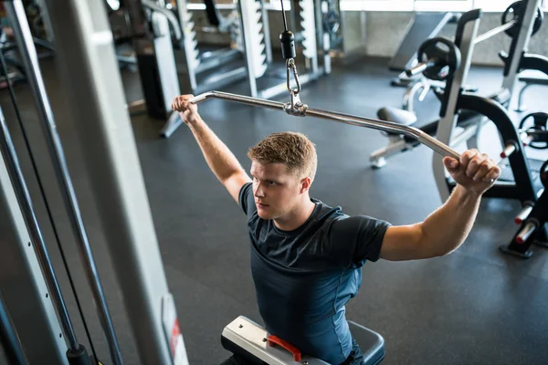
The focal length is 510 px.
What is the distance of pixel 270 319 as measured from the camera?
62.4 inches

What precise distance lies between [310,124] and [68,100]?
171 inches

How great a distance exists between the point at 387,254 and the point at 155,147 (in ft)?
12.1

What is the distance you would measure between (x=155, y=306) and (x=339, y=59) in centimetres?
670

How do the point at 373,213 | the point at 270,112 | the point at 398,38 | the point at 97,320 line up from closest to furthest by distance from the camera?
the point at 97,320 → the point at 373,213 → the point at 270,112 → the point at 398,38

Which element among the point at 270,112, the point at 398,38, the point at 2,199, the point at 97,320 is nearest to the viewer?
the point at 2,199

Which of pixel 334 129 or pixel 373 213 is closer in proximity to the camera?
pixel 373 213

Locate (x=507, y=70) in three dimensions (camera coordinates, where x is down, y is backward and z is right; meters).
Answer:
(-0.73, -3.33, 1.52)

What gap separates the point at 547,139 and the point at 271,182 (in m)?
2.10

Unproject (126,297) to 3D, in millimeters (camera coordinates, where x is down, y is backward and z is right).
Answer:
(138, -614, -178)

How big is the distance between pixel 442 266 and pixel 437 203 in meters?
0.68

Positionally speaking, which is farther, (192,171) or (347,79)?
(347,79)

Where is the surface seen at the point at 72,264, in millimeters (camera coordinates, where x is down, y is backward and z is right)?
(484, -3020, -1193)

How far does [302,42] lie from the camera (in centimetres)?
600

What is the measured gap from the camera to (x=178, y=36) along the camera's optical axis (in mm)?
4680

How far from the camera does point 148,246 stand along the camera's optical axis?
2.01 feet

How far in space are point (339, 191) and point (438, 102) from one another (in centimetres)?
222

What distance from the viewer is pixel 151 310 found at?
633 mm

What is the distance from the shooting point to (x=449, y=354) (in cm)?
218

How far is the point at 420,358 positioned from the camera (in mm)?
2172

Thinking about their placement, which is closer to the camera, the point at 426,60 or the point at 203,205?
the point at 426,60

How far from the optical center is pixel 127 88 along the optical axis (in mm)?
6547

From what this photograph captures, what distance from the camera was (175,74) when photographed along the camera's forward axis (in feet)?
16.9
